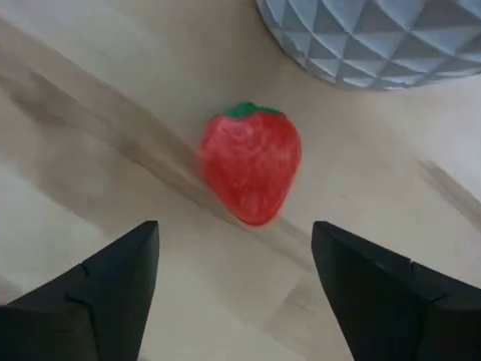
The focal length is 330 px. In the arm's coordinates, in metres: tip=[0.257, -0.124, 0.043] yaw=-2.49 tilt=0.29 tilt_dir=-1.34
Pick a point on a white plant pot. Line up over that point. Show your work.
White plant pot: pixel (396, 35)
Spot straight below the gripper: (221, 206)
Offset right in the picture ≈ 0.045 m
Offset up in the picture ≈ 0.064 m
Picture right, in the arm's axes = (cos(yaw), sin(yaw)) = (cos(-2.49), sin(-2.49)) = (-0.795, -0.606)
Picture up, in the arm's axes = (-sin(yaw), cos(yaw)) = (0.606, -0.795)
Move = offset right × picture right + offset up × picture up = 0.045 × (-0.795, -0.606) + 0.064 × (0.606, -0.795) = (0.003, -0.078) m
Goal = tip + move = (0.257, -0.124) + (0.003, -0.078) = (0.260, -0.202) m
Distance to move = √(0.003² + (-0.078)²) = 0.078 m
Lined up before the move (within 0.02 m)? 0.078 ≥ 0.02, so no
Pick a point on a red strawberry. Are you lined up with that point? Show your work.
Red strawberry: pixel (251, 174)
Spot straight below the gripper: (221, 206)
Offset right in the picture ≈ 0.007 m
Offset up in the picture ≈ 0.019 m
Picture right, in the arm's axes = (cos(yaw), sin(yaw)) = (cos(-2.49), sin(-2.49)) = (-0.795, -0.606)
Picture up, in the arm's axes = (-sin(yaw), cos(yaw)) = (0.606, -0.795)
Move = offset right × picture right + offset up × picture up = 0.007 × (-0.795, -0.606) + 0.019 × (0.606, -0.795) = (0.006, -0.019) m
Goal = tip + move = (0.257, -0.124) + (0.006, -0.019) = (0.263, -0.143) m
Distance to move = √(0.006² + (-0.019)²) = 0.01992 m
Lined up (within 0.02 m)? 0.01992 < 0.02, so yes
